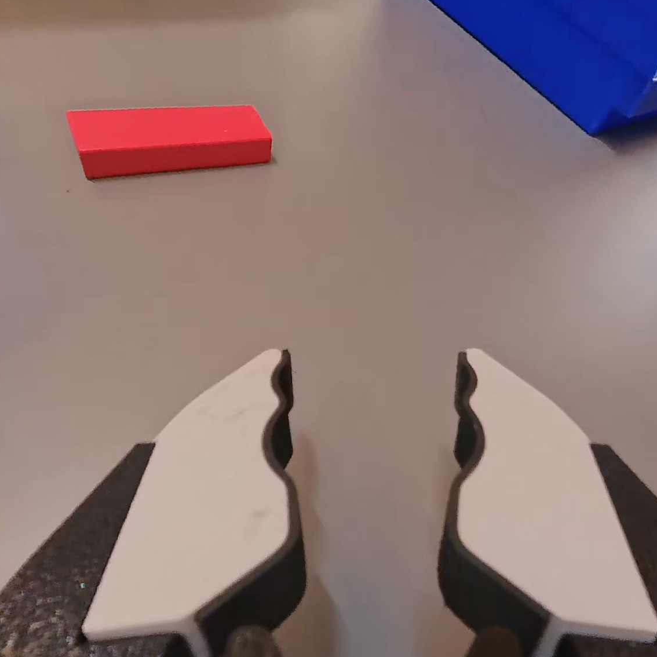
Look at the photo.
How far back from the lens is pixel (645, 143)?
Roughly 381 millimeters.
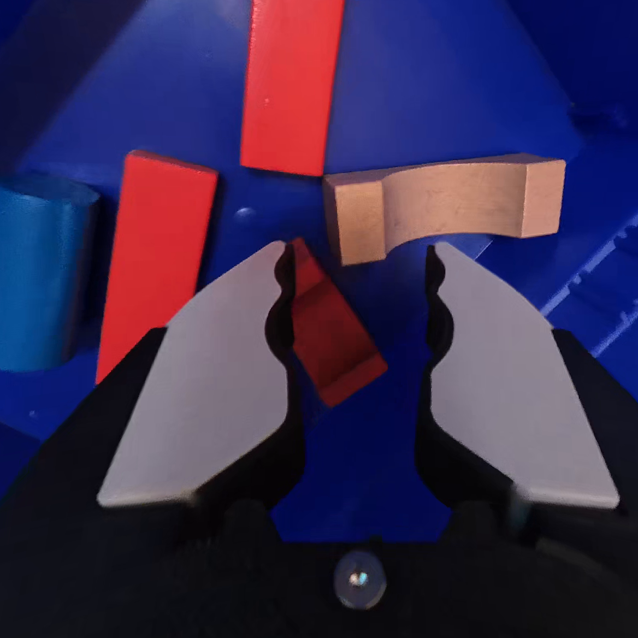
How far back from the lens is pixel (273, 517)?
Roughly 209 millimeters.
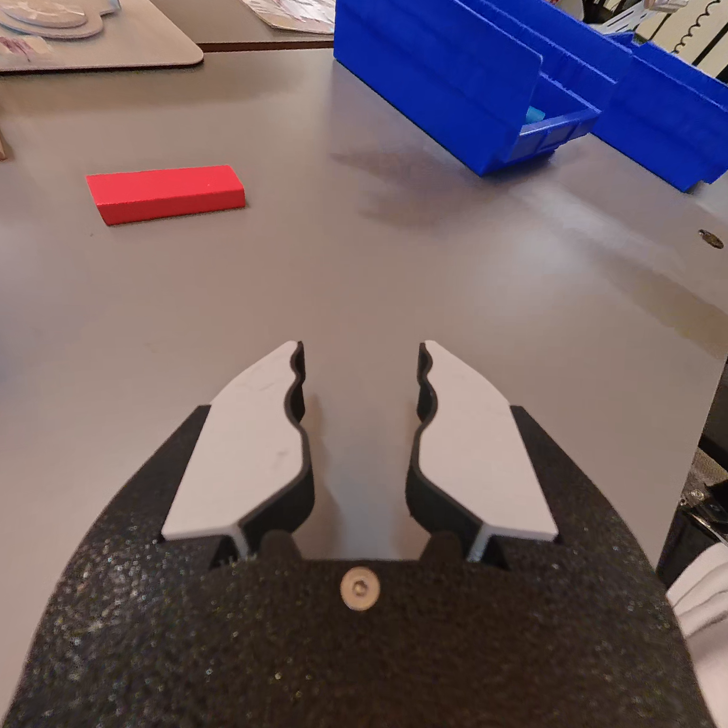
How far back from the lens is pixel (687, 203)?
Roughly 460 millimeters.
